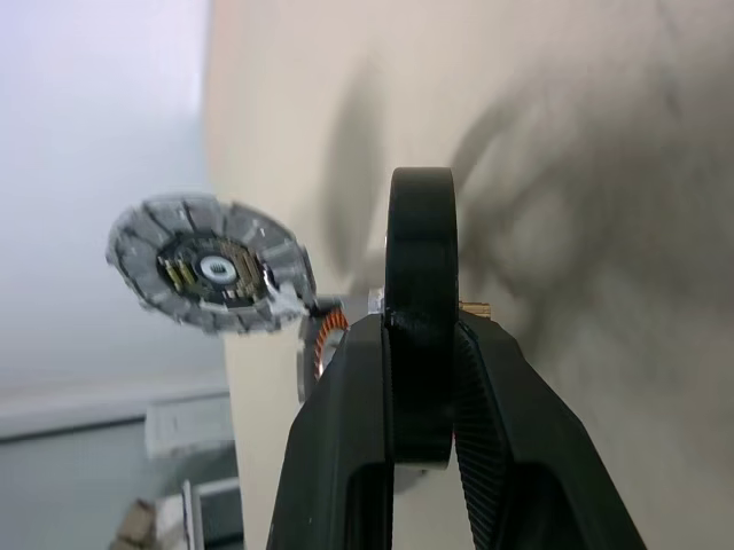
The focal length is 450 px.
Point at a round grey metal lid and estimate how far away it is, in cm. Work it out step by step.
Position in the image: (218, 266)
Opposite edges: (111, 229), (315, 299)
Apparent span = √((315 - 111)² + (299 - 229)²) = 216 px
Actual span ≈ 9.3 cm
Distance from the camera = focal length × actual span / apparent span = 450 × 9.3 / 216 = 19.4 cm
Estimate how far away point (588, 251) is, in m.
0.110
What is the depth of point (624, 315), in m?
0.103
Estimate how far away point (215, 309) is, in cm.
23.4
